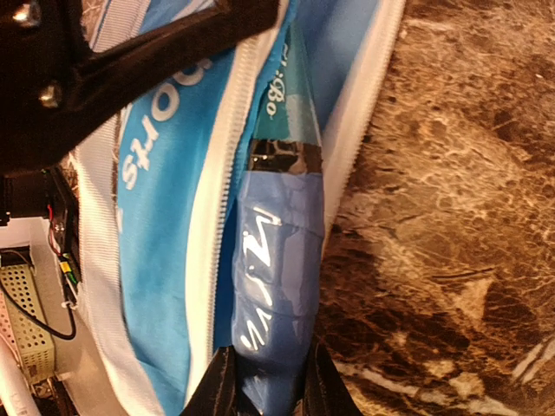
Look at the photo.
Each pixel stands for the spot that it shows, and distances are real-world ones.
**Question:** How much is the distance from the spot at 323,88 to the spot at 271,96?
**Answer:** about 0.034 m

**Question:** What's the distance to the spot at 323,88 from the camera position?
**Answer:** about 0.102 m

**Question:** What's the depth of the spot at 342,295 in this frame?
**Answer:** about 0.108 m

